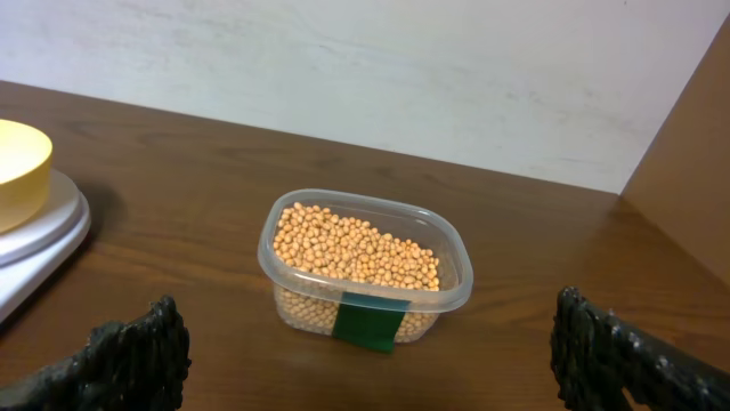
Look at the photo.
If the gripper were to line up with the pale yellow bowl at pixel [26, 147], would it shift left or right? left
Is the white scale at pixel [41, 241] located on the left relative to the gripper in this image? yes
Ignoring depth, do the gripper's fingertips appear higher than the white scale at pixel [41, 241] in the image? no
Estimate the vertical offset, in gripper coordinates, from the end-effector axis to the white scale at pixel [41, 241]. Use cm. 6.4cm down
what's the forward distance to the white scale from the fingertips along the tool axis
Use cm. ~15.7cm
